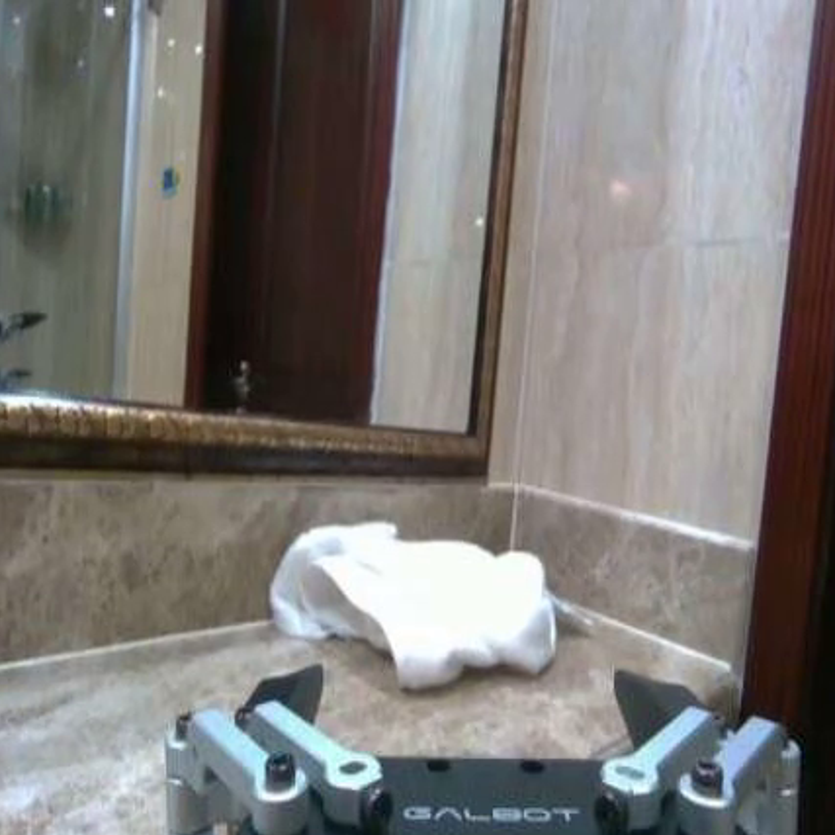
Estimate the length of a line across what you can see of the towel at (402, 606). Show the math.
Real size: about 31.9 cm
Edge pixels: (274, 579), (555, 640)
Size in pixels = sqrt((555 - 274)^2 + (640 - 579)^2) = 288 px
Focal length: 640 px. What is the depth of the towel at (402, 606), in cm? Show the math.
Distance from the camera = focal length * real size / size in pixels = 640 * 31.9 / 288 = 70.9 cm
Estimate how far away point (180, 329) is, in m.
1.850
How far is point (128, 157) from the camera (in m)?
2.136
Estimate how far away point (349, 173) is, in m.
1.446
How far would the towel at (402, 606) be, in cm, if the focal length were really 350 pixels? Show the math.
Distance from the camera = focal length * real size / size in pixels = 350 * 31.9 / 288 = 38.8 cm
